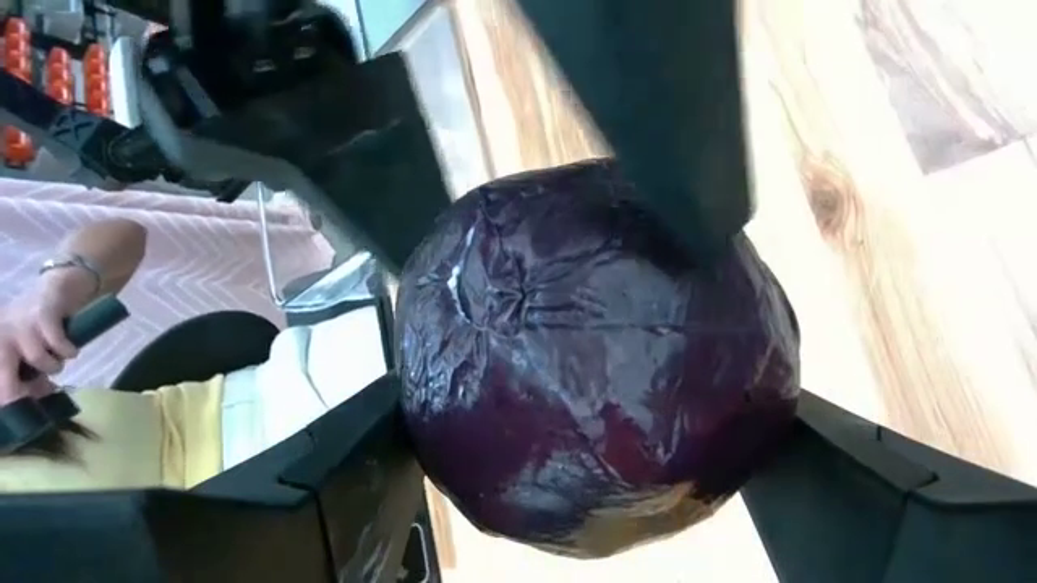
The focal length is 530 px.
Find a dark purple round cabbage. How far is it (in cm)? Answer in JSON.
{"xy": [600, 357], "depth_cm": 6.3}
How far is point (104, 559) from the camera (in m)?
0.037
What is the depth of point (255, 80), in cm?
12.9
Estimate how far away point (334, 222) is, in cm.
12.8
